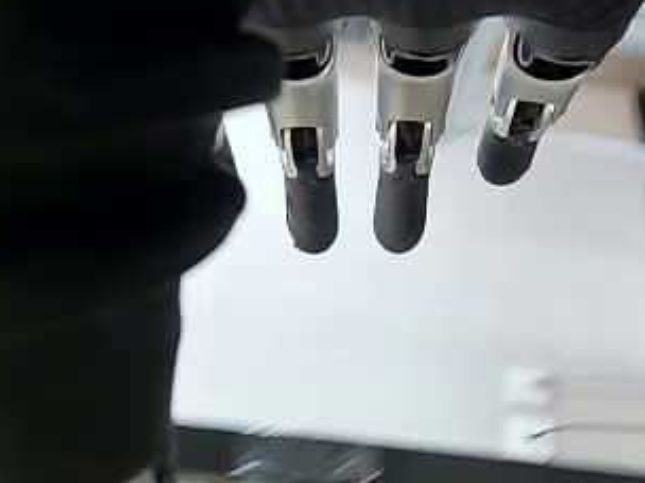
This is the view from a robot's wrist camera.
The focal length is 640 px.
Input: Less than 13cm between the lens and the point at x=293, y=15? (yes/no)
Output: Yes
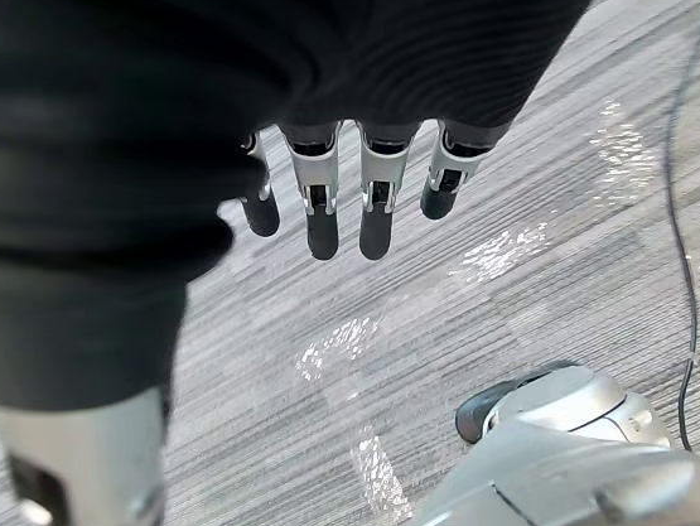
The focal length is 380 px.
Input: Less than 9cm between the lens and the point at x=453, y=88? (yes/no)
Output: Yes
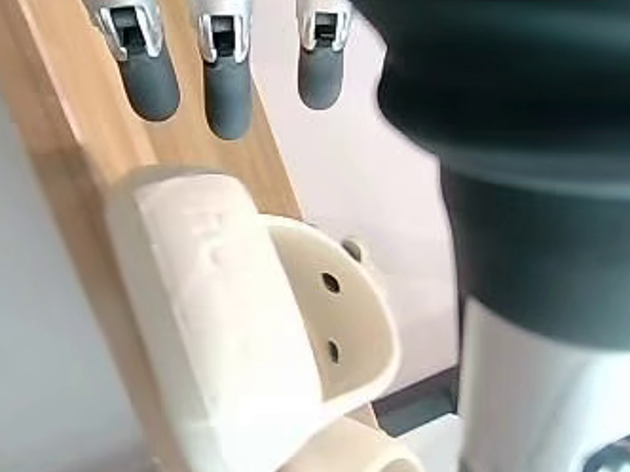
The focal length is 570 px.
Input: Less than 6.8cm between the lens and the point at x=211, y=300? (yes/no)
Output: No
